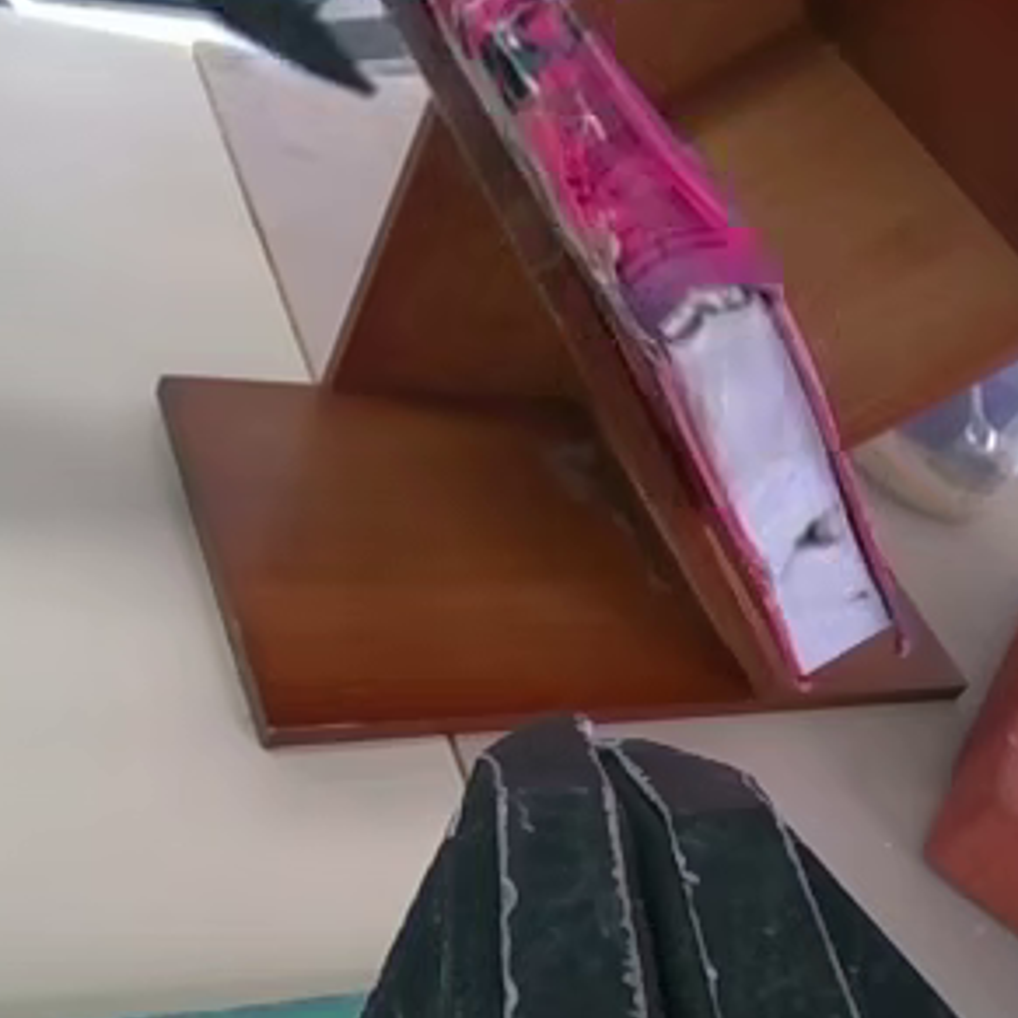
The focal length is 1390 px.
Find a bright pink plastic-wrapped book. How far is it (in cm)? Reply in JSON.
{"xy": [680, 271], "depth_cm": 24.4}
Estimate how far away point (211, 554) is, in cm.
45.3
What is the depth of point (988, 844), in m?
0.477
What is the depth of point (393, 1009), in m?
0.070
